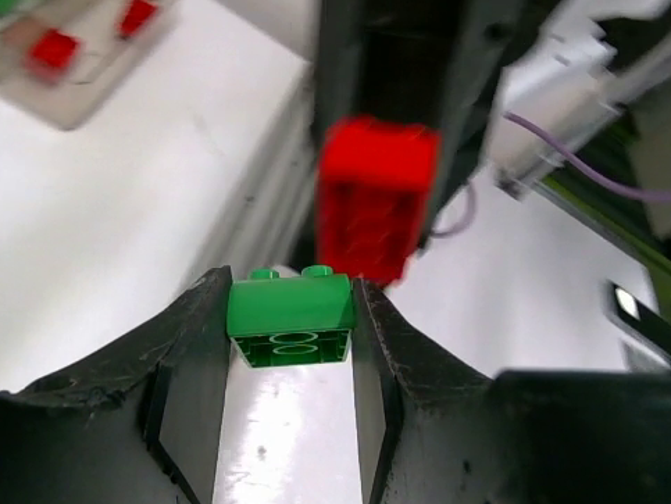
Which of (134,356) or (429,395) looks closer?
(429,395)

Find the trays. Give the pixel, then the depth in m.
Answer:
[78, 111], 0.497 m

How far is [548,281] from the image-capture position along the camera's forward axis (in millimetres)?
771

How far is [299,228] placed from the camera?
574 millimetres

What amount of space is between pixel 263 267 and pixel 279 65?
0.321 meters

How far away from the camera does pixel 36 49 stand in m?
0.479

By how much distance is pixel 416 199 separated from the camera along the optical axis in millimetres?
165

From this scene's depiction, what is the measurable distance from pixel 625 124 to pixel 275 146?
158.99 inches

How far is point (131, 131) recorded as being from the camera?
51.9 centimetres

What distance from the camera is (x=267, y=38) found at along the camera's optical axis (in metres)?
0.730

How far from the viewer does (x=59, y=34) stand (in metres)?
0.501

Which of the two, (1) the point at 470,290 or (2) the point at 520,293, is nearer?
(1) the point at 470,290

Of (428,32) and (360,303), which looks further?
(428,32)

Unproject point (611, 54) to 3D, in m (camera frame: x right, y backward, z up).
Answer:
(0.251, -0.495, 0.180)

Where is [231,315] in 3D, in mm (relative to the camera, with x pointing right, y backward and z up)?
(-24, -126, -15)

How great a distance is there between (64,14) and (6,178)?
0.213 meters

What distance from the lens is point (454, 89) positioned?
18.8 centimetres

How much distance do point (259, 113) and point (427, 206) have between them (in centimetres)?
49.0
